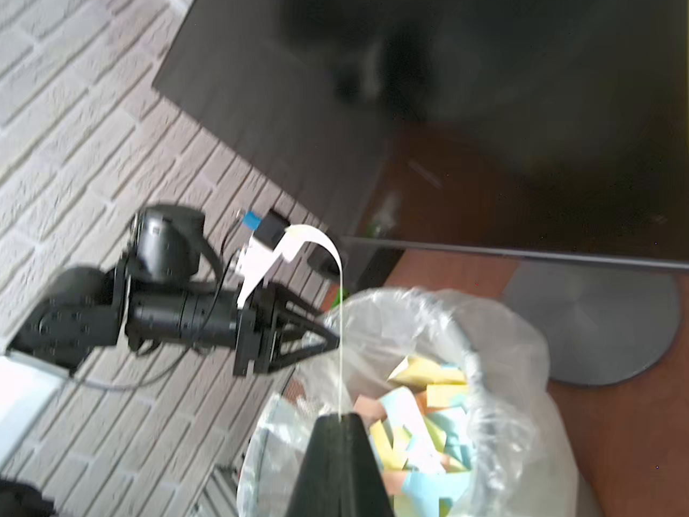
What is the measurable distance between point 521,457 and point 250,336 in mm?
245

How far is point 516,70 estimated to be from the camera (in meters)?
0.20

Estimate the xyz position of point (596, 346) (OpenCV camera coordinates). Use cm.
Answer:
(29.6, 9.5, 43.6)

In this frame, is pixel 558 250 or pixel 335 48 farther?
pixel 558 250

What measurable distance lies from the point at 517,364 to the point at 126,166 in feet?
2.42

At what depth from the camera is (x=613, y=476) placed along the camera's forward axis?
14.93 inches

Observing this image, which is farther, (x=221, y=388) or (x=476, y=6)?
(x=221, y=388)

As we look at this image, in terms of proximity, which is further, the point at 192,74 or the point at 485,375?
the point at 192,74

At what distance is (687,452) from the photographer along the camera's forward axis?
351 mm

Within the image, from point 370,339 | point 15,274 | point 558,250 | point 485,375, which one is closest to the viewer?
point 485,375

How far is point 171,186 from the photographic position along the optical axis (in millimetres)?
743

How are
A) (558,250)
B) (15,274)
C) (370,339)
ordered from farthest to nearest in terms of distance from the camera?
(15,274) > (370,339) > (558,250)

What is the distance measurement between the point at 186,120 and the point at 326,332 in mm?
599

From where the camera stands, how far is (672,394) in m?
0.38

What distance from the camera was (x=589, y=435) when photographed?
40.8cm

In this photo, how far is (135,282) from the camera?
35.7 centimetres

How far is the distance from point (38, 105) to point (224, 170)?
33.4cm

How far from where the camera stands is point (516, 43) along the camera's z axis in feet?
0.60

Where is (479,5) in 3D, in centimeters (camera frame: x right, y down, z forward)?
(6.8, -11.9, 17.4)

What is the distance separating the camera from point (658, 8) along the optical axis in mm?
141

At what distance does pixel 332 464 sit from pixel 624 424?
0.45 meters

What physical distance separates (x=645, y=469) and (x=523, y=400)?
25.5 centimetres

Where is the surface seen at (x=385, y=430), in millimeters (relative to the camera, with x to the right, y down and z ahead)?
(44, 174, 413)
